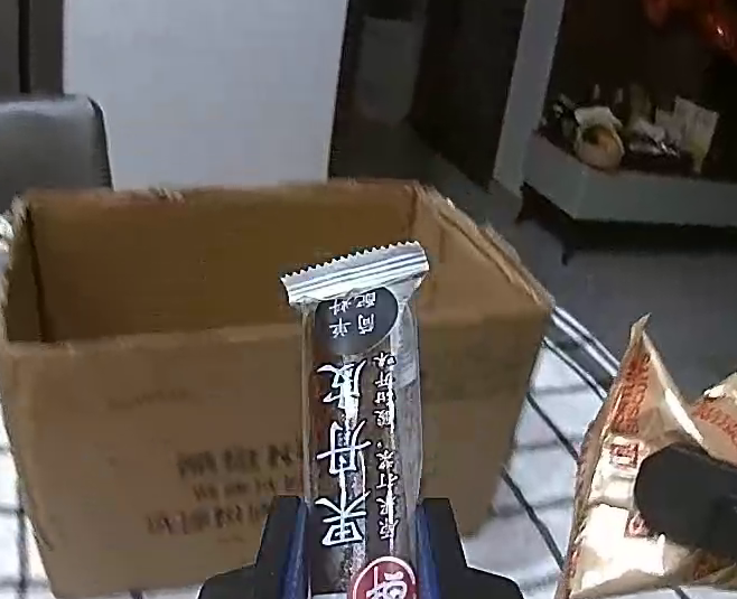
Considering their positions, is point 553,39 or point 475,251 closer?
point 475,251

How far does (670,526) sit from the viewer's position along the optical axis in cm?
13.0

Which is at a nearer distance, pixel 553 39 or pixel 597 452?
pixel 597 452

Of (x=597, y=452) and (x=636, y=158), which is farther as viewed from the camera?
(x=636, y=158)

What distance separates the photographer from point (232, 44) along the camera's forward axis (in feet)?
4.445

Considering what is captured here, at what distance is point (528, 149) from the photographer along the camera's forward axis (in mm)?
2618

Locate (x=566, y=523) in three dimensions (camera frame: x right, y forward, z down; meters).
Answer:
(0.118, 0.384, 0.132)

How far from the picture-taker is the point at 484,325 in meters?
0.280

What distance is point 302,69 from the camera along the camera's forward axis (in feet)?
4.707

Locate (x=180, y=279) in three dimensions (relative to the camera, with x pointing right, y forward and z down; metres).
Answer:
(-0.106, 0.379, -0.012)

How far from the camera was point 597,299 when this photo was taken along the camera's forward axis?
2239 mm

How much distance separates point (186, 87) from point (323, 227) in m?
1.114

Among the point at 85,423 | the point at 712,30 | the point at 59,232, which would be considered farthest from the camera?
the point at 712,30

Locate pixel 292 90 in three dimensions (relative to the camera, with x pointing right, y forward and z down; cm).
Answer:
(-16.3, 145.2, -45.8)

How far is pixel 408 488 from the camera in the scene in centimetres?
12.0

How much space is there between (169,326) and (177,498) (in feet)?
0.463

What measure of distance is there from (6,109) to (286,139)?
0.883 metres

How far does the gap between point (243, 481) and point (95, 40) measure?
1.244 m

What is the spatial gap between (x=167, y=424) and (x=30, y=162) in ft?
1.791

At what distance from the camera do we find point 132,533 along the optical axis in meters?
0.275

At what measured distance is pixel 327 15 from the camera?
1.390 meters

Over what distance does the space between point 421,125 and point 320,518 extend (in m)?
3.634

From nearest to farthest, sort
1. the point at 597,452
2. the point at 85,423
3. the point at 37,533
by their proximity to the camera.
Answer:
1. the point at 597,452
2. the point at 85,423
3. the point at 37,533
